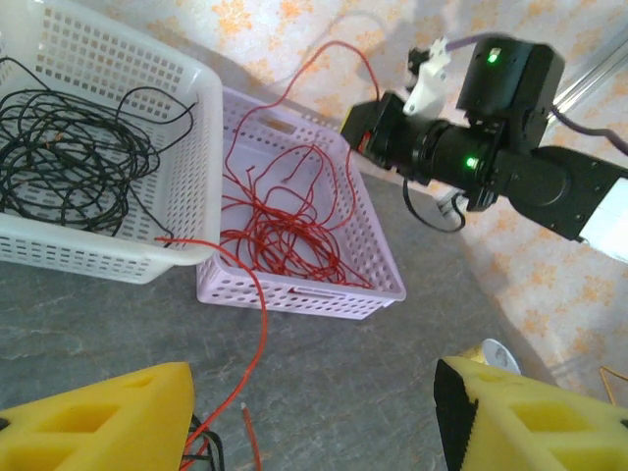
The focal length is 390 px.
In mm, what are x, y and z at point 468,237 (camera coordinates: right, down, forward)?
(376, 4, 907)

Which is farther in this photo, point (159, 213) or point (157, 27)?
point (157, 27)

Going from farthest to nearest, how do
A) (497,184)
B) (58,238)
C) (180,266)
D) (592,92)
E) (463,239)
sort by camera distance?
(463,239) → (592,92) → (180,266) → (497,184) → (58,238)

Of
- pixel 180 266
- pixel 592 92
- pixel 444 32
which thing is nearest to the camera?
pixel 180 266

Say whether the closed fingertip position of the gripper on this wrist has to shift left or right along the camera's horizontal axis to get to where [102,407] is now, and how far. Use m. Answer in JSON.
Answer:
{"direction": "left", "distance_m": 0.040}

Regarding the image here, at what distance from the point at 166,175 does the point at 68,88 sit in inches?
6.85

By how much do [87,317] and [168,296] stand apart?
0.257ft

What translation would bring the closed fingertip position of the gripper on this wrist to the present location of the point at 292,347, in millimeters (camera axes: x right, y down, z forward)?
(-20, 95, 356)

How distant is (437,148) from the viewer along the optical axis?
1.157 ft

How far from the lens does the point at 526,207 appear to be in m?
0.296

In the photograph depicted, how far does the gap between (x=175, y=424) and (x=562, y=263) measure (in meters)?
0.817

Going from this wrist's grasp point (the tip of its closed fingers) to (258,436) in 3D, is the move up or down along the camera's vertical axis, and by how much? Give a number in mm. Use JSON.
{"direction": "down", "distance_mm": 156}

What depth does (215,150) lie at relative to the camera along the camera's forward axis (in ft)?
1.412

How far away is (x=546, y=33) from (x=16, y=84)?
31.64 inches

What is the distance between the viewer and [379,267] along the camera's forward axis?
0.533 m

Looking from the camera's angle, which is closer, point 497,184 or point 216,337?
point 497,184

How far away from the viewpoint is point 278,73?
2.067ft

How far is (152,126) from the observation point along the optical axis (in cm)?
54.8

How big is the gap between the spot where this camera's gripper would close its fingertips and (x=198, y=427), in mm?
281

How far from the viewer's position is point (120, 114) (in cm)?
52.8

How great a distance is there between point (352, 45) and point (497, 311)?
1.874ft

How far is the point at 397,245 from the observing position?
713mm

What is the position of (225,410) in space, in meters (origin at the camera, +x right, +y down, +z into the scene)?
(-0.080, 0.166, 0.365)

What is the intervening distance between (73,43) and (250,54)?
240 mm

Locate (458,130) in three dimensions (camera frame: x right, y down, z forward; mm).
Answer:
(135, -96, 348)

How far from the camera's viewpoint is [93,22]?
46.8cm

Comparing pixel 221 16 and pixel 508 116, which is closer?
pixel 508 116
